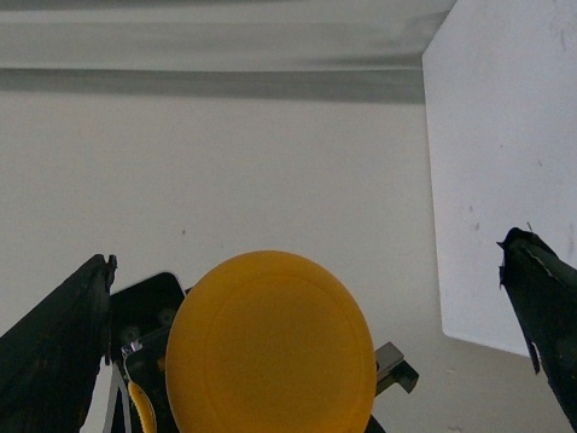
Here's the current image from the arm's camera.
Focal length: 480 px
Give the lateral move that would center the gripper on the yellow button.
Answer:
4 millimeters to the left
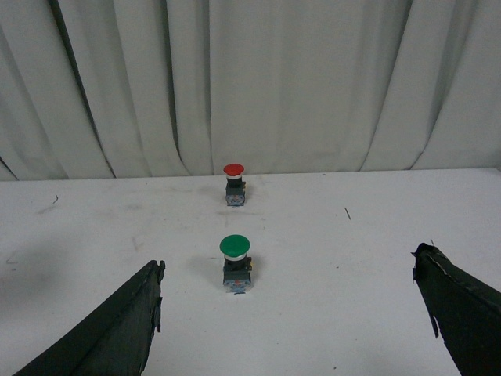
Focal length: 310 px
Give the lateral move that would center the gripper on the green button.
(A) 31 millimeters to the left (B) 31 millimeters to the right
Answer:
(A)
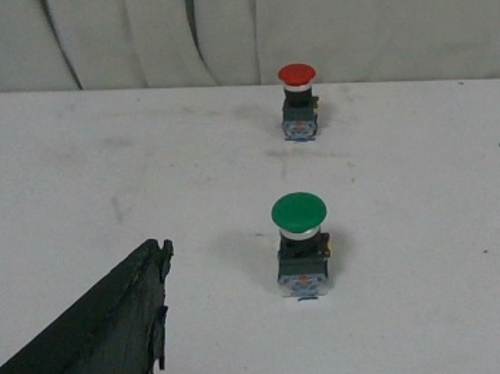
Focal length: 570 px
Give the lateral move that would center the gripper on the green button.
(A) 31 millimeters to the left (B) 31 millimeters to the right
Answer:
(A)
